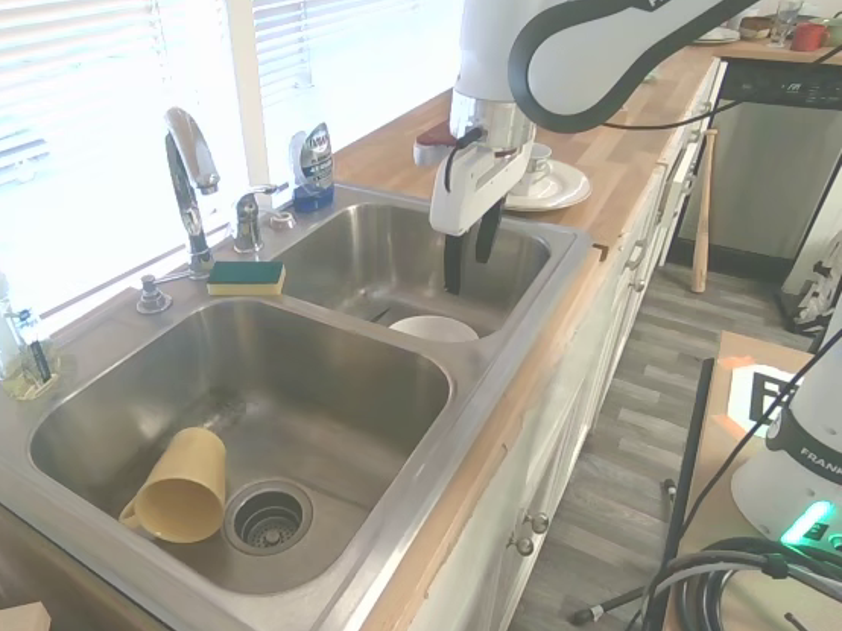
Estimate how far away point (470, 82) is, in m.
0.588
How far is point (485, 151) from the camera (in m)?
0.605
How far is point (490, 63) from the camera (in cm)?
56.6
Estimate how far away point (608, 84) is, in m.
0.456
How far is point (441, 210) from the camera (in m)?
0.602
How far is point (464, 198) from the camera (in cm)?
58.9
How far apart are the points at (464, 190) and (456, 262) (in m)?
0.112
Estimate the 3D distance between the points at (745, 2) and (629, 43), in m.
0.074
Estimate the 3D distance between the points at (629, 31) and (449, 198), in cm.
21.2
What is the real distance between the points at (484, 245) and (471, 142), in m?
0.192
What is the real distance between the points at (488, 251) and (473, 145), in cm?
18.7
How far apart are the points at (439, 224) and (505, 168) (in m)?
0.122
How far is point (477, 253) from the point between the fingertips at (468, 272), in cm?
4.1
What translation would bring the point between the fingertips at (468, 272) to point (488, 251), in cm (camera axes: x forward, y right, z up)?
1.7, 2.8, 2.8
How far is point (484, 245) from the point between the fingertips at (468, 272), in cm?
4.5
